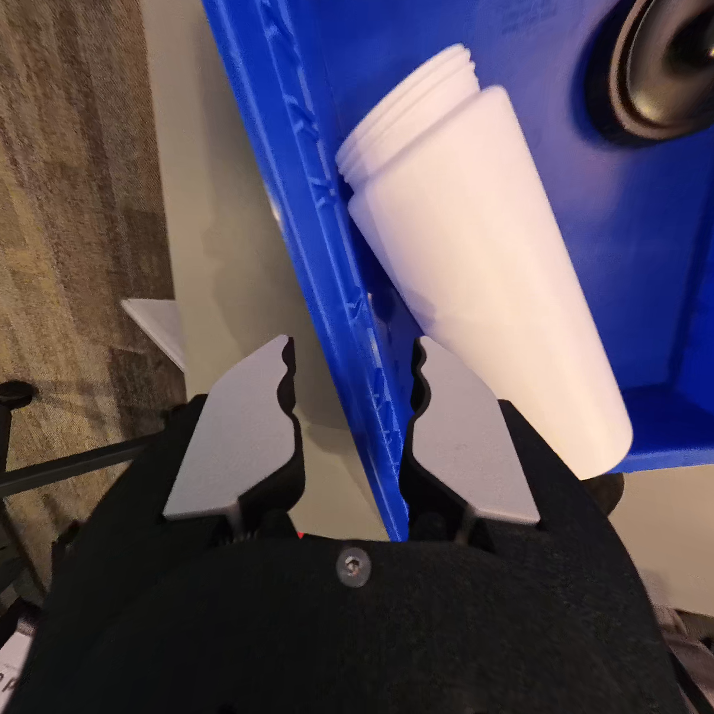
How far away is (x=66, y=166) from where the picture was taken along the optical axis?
84.9 centimetres

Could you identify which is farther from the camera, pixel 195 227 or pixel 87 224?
pixel 87 224

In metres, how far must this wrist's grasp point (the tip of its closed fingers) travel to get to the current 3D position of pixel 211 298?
0.13

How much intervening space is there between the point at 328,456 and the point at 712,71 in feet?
1.01

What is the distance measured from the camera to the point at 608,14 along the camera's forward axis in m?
0.13

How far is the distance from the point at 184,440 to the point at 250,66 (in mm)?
106

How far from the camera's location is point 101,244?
3.095ft

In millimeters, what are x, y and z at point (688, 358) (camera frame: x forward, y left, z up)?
(192, -213, -1)

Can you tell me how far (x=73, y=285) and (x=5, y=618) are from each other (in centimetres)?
101.7

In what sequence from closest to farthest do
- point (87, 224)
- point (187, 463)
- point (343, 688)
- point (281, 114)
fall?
point (343, 688) → point (187, 463) → point (281, 114) → point (87, 224)

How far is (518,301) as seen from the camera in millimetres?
127

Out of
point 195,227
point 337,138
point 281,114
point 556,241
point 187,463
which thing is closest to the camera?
point 187,463

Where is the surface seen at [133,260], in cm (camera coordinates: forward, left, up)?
(95.6, 71.4, 30.9)

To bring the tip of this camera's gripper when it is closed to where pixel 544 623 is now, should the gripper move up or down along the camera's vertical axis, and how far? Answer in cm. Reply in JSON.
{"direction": "down", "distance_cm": 4.7}

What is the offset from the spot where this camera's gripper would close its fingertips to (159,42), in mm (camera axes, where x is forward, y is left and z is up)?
(5, 98, 149)

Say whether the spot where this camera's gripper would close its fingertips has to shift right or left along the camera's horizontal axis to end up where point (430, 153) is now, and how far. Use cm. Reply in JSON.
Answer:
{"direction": "right", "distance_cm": 2.7}

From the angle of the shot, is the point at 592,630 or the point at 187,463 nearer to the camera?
the point at 592,630

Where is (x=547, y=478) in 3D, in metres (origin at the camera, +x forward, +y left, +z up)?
(0.069, -0.044, -0.028)

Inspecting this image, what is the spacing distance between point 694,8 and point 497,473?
0.629 feet

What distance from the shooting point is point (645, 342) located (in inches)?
7.69

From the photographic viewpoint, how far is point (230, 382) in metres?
0.10

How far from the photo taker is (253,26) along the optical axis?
8.9cm

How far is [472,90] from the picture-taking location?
0.350 ft

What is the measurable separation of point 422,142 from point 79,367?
61.13 inches

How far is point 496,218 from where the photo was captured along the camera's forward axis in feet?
0.38

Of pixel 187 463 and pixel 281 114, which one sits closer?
pixel 187 463

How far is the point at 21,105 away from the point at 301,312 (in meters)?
1.21
